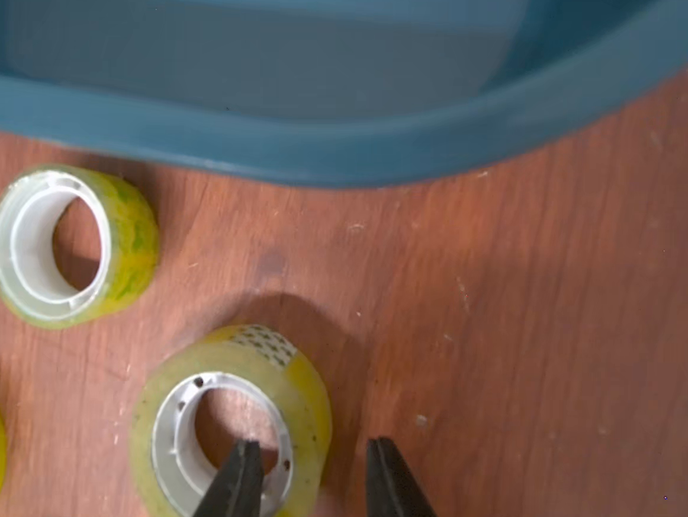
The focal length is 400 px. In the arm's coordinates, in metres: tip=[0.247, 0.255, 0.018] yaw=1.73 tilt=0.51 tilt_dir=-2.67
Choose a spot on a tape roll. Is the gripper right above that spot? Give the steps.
Tape roll: at (167, 443)
Spot straight below the gripper: (324, 467)
Gap right in the image ≈ -0.039 m
Gap up in the image ≈ 0.004 m
Image right, in the arm's axes = (cos(yaw), sin(yaw)) = (cos(1.73), sin(1.73)) = (-0.159, 0.987)
Image up, in the arm's axes = (-sin(yaw), cos(yaw)) = (-0.987, -0.159)
Move = gap right * image right + gap up * image up = -0.039 * (-0.159, 0.987) + 0.004 * (-0.987, -0.159) = (0.002, -0.039) m
Target = tip + move = (0.247, 0.255) + (0.002, -0.039) = (0.249, 0.216) m
Length of the move = sqrt(0.002^2 + (-0.039)^2) = 0.039 m
Lined up (within 0.02 m)? 0.039 >= 0.02, so no
